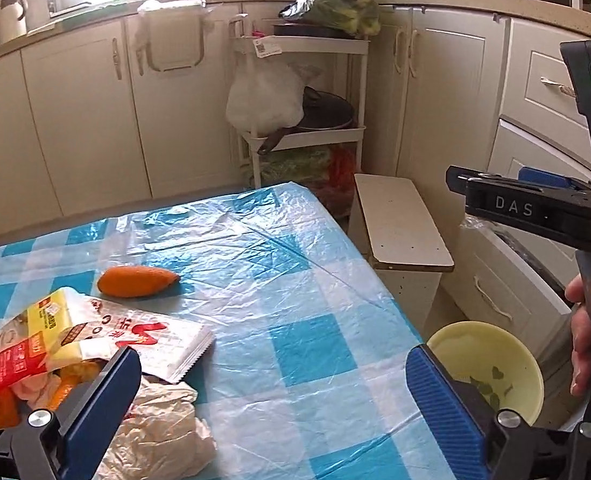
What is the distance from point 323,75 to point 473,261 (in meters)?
0.78

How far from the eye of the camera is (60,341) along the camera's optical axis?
195 mm

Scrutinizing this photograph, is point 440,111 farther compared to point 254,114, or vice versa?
point 254,114

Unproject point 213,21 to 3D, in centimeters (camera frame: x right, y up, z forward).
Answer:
(-23.8, 67.7, 84.0)

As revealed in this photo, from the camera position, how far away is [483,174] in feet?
0.56

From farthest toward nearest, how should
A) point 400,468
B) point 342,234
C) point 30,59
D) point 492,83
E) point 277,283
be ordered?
point 30,59 → point 492,83 → point 342,234 → point 277,283 → point 400,468

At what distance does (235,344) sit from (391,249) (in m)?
0.45

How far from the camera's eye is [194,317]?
269 millimetres

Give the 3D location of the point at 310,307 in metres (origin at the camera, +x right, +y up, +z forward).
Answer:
(0.013, -0.058, 0.280)

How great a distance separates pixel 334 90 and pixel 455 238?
644 mm

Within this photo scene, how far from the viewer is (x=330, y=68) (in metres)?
1.05

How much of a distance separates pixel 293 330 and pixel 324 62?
1.03m

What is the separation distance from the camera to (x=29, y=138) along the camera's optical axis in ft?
2.71

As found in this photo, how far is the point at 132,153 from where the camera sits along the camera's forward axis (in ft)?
3.30

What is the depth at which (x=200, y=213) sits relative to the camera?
1.274ft

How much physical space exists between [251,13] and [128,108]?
1.636 feet

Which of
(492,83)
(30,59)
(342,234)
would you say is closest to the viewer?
(342,234)

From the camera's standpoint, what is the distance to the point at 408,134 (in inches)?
34.46

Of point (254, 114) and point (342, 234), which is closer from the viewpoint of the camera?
point (342, 234)

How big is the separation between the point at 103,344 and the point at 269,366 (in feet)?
0.43

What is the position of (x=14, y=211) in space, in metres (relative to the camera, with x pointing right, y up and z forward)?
(-1.074, 0.127, 0.935)

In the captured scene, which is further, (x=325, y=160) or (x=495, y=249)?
(x=325, y=160)

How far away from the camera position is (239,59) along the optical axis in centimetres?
82.6
